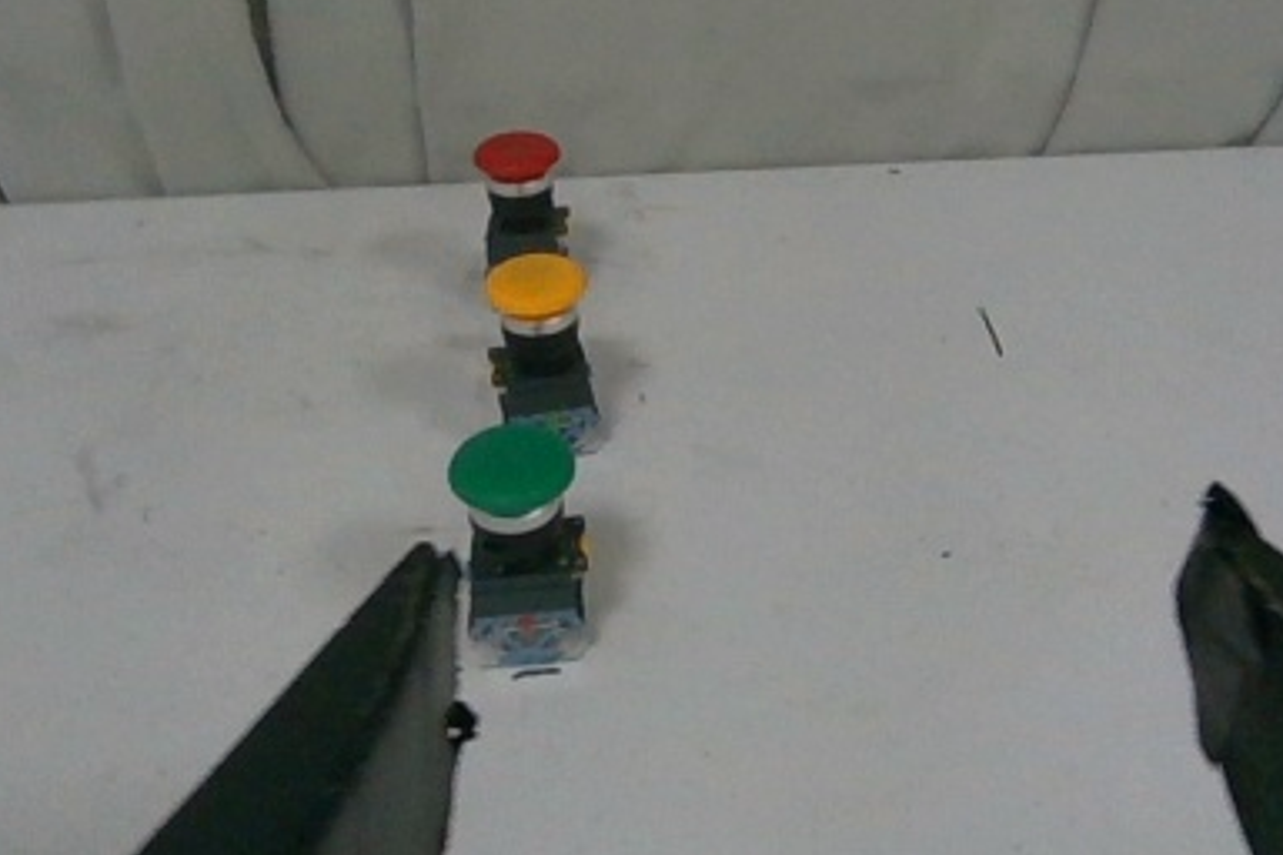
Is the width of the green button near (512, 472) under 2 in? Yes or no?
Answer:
Yes.
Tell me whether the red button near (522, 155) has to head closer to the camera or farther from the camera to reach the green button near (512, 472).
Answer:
Closer.
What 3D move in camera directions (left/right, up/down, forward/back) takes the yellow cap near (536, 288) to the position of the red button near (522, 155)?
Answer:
Left by 0.6 in; up by 2.2 in; forward by 3.8 in.
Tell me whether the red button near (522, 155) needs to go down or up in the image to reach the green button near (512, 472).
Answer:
Down.
